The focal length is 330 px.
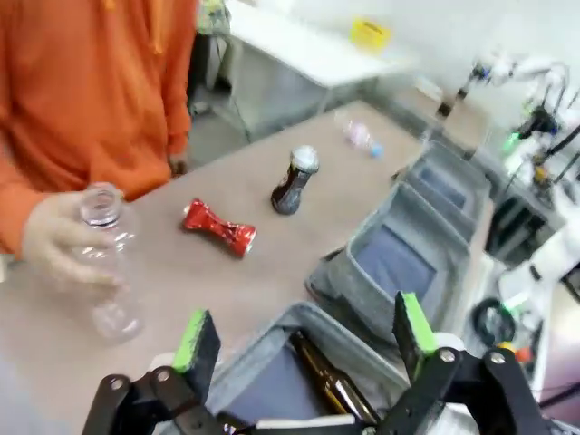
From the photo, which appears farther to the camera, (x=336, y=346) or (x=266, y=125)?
(x=266, y=125)

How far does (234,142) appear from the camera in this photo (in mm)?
2209

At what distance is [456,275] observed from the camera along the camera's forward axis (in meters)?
0.590

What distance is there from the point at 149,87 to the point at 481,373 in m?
0.592

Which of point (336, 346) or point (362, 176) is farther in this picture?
point (362, 176)

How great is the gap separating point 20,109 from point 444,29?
10.971 feet

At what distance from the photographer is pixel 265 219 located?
1.974 feet

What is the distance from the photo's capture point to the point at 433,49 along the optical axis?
2708 mm

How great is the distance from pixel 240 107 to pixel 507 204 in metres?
2.032

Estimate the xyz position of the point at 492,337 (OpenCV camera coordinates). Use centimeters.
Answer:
(53.6, 30.6, 72.4)

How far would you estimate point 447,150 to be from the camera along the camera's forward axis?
0.897m

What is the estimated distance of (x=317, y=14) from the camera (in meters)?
2.031

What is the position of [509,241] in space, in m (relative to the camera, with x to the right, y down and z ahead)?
(1.373, 0.118, 1.747)

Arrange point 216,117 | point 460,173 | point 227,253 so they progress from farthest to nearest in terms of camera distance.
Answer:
point 216,117, point 460,173, point 227,253

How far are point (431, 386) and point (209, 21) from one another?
1.364m

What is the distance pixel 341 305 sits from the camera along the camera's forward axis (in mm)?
490

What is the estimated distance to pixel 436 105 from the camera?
184.7cm
